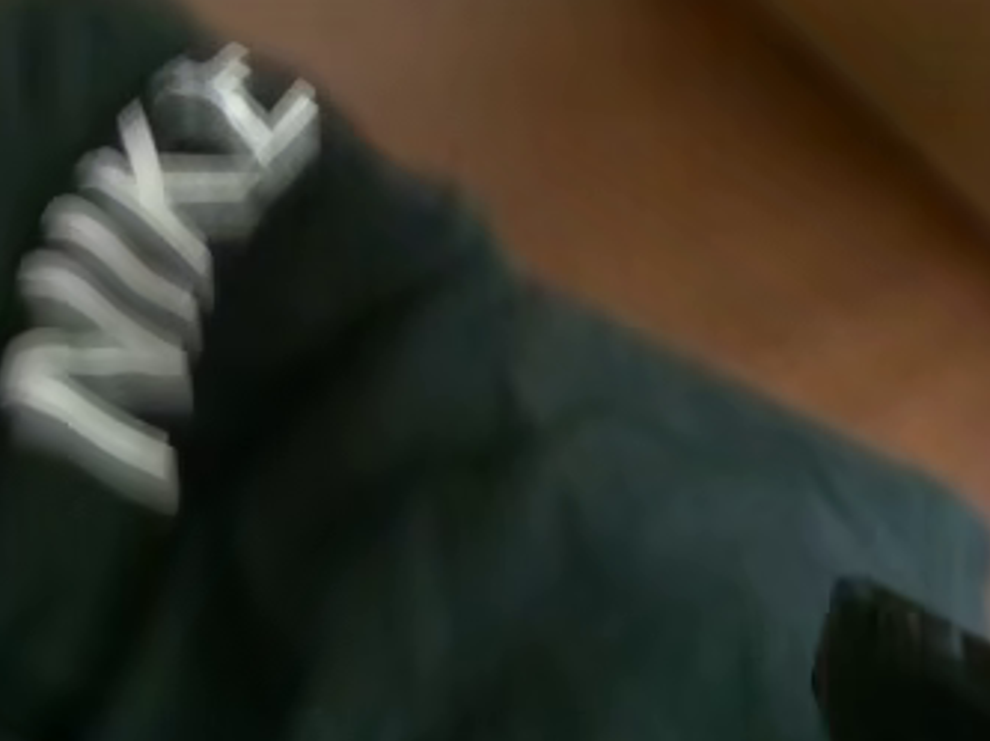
The lateral correction needed for the dark cloth at pixel (462, 614) is to the right.
Looking down the gripper's axis, the fingertips are behind the dark cloth at pixel (462, 614) by 208 mm.
